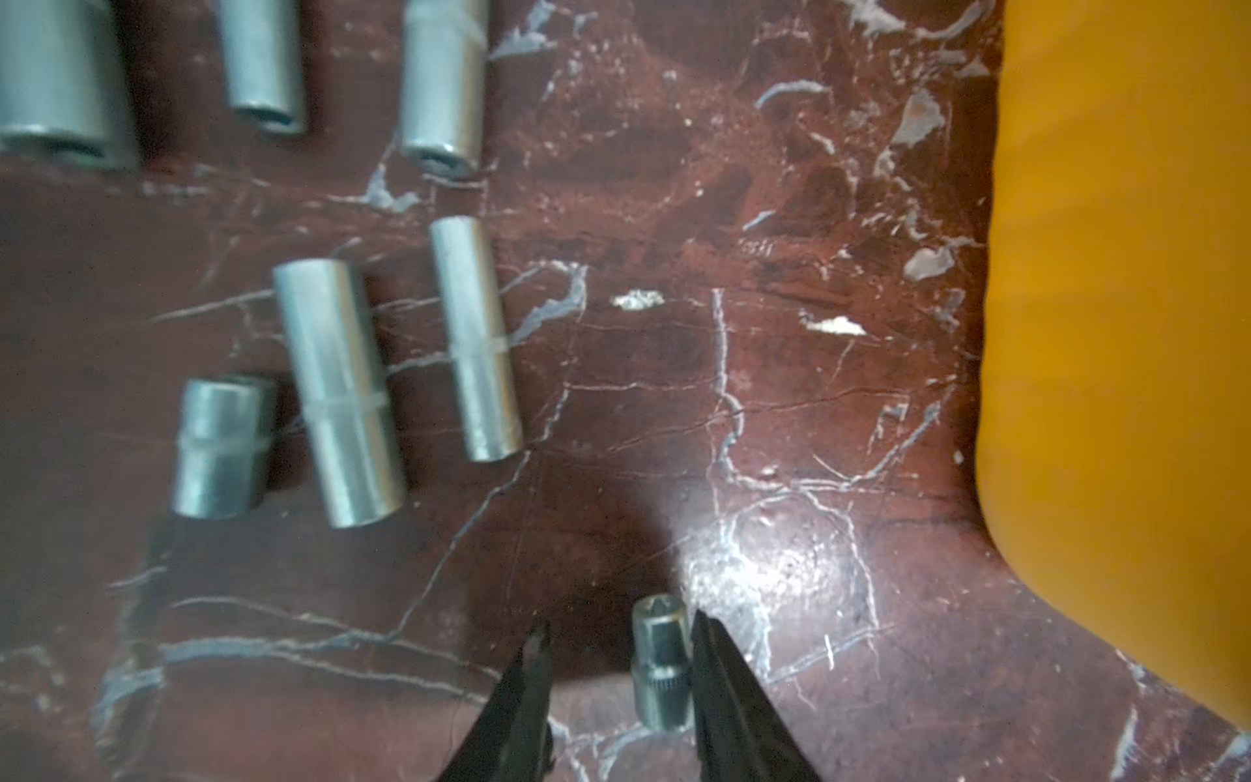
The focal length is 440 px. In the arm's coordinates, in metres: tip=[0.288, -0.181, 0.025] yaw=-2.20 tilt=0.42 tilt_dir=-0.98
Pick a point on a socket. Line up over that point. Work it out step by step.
Socket: at (659, 666)
Spot straight below the gripper: (624, 637)
Gap right in the image ≈ 0.007 m
Gap up in the image ≈ -0.004 m
Image right, in the arm's axes = (cos(yaw), sin(yaw)) = (cos(-2.20), sin(-2.20)) = (-0.589, -0.808)
Image up, in the arm's axes = (-sin(yaw), cos(yaw)) = (0.808, -0.589)
Move = gap right × image right + gap up × image up = 0.007 × (-0.589, -0.808) + (-0.004) × (0.808, -0.589) = (-0.007, -0.003) m
Goal = tip + move = (0.288, -0.181) + (-0.007, -0.003) = (0.281, -0.184) m
Length of the move = √((-0.007)² + (-0.003)²) = 0.008 m
Lined up before moving (within 0.02 m)? 0.008 < 0.02, so yes
